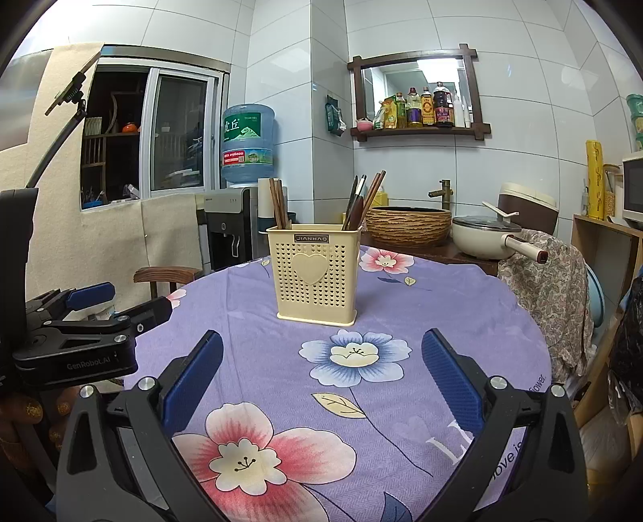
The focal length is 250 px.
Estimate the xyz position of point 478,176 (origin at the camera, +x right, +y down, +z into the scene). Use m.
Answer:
(0.791, -0.417, 1.010)

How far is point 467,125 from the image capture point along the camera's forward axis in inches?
36.06

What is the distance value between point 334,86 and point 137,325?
4.669 feet

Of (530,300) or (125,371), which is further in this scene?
(530,300)

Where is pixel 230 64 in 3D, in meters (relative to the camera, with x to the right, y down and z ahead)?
(-0.545, -1.170, 1.064)

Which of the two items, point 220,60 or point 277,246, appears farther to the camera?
point 220,60

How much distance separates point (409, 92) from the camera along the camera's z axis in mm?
1031

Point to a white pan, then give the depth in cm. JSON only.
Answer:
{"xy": [485, 236], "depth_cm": 67.8}

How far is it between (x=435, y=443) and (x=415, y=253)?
2.475ft

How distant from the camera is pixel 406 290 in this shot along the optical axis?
0.515 m

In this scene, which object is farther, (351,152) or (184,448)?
(351,152)

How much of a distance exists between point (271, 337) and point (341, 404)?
0.169 meters

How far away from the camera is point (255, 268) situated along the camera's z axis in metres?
0.686

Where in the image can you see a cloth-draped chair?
(551, 281)

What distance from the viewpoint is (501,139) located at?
88.5cm

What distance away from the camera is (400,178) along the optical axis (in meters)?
1.256

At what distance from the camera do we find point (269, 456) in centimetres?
16.0

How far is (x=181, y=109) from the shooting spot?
99.3 cm

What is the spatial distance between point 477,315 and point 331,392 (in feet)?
0.942

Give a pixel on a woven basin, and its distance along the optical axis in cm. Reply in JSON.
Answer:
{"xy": [407, 225], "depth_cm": 87.5}
